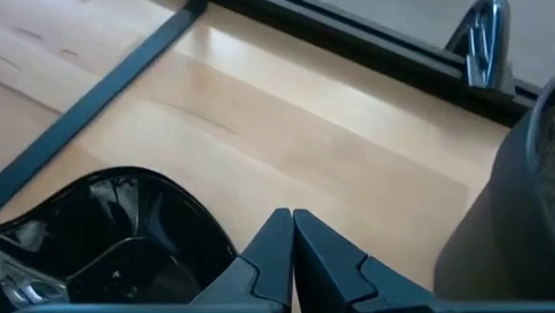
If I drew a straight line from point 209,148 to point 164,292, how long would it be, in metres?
About 0.081 m.
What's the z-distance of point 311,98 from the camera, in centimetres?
Around 23.0 cm.
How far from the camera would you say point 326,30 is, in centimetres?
24.1 cm from the camera.
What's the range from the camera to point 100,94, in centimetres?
It's about 21.8 cm away.
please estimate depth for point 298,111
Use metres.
About 0.223 m from the camera.
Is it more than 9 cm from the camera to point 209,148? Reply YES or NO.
YES.
